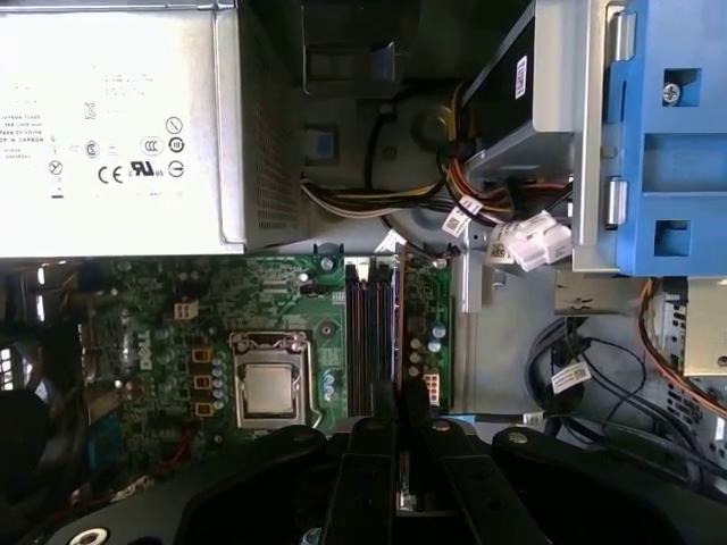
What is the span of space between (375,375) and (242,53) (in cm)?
20.6

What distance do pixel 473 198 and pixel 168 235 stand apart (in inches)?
6.68

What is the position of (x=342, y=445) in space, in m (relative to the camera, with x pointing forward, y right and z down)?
(0.116, -0.006, 0.044)

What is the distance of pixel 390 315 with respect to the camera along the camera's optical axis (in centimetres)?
28.8

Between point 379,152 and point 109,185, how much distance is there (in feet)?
0.594

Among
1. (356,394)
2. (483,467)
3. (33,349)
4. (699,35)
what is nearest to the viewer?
(483,467)

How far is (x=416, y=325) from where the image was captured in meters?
0.287

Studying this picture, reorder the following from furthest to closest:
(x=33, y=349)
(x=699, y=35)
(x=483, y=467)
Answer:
(x=33, y=349), (x=699, y=35), (x=483, y=467)

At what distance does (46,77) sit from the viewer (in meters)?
0.141

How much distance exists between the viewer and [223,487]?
0.089m

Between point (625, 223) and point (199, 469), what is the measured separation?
137 millimetres

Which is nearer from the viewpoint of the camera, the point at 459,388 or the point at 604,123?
the point at 604,123

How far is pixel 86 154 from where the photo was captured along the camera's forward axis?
0.143 metres

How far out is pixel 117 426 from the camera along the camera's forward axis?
0.304 meters

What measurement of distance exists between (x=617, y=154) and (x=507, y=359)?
0.200 meters

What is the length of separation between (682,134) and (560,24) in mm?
49

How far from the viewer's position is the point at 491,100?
0.188 meters

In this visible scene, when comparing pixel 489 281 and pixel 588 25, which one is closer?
pixel 588 25

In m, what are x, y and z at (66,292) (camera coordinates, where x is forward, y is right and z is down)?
(0.260, -0.174, 0.009)

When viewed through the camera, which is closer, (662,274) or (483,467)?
(483,467)

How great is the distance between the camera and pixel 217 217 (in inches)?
5.72

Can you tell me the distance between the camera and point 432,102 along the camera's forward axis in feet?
0.943

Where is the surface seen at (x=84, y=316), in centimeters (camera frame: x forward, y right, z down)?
(26.8, -16.8, 2.3)
